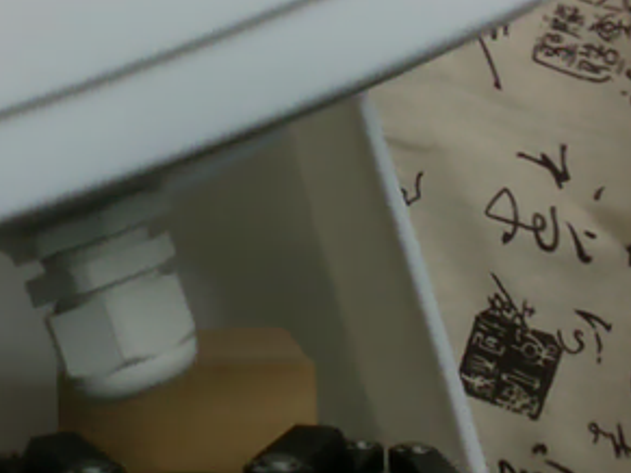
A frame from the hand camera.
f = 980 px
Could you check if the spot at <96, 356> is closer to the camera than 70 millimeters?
nope
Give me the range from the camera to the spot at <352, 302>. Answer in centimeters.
approximately 35.2 centimeters
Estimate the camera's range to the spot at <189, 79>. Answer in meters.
approximately 0.145 meters
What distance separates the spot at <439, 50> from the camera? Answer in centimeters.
approximately 15.8 centimeters
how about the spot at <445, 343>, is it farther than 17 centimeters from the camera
yep
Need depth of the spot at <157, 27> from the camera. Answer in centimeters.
approximately 14.3 centimeters
